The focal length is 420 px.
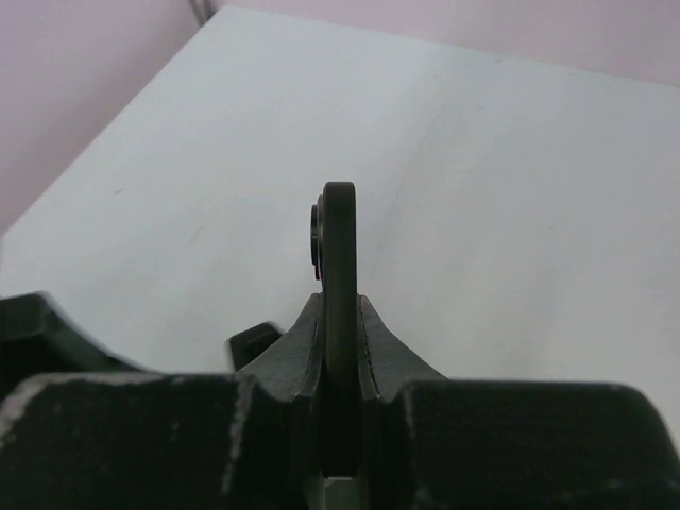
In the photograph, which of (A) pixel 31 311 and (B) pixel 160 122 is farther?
(B) pixel 160 122

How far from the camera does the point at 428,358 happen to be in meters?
0.361

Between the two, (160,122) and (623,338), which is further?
(160,122)

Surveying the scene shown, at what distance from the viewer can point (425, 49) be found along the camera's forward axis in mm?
553

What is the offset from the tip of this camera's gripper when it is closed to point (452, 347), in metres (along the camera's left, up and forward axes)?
(-0.095, -0.062, 0.212)

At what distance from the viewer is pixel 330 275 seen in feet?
0.317

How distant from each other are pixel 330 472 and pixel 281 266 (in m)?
0.347

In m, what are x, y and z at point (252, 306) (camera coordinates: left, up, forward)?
(0.091, -0.048, 0.411)

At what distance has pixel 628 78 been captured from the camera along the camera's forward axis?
47.7 cm

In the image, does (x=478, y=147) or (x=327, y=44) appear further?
(x=327, y=44)

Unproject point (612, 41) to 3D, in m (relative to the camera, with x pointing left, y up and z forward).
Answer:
(-0.300, 0.242, 0.461)

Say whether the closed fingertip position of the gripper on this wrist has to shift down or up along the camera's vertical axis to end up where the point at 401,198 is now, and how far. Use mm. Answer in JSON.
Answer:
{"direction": "up", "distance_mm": 81}

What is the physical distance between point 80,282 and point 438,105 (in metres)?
0.461

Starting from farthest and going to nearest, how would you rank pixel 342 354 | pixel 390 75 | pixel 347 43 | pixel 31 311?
pixel 347 43, pixel 390 75, pixel 31 311, pixel 342 354

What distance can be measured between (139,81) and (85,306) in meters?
0.405

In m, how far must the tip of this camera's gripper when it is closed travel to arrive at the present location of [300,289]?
0.266

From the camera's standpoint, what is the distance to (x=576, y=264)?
14.93 inches

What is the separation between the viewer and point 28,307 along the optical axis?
0.135 metres

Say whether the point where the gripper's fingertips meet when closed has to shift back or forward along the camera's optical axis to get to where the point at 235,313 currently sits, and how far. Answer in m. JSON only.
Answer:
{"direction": "forward", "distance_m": 0.260}

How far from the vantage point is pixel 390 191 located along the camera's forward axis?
1.479ft

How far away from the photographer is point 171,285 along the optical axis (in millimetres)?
437

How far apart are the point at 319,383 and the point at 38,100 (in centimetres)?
65.7

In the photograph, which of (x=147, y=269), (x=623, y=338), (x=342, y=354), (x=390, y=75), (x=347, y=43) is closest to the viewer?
(x=342, y=354)

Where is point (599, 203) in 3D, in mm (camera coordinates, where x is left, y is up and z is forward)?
(-251, 53, 405)

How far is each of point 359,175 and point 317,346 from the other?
1.270 feet

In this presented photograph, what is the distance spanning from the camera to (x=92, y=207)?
51.0 centimetres

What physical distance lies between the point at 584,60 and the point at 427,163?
234 mm
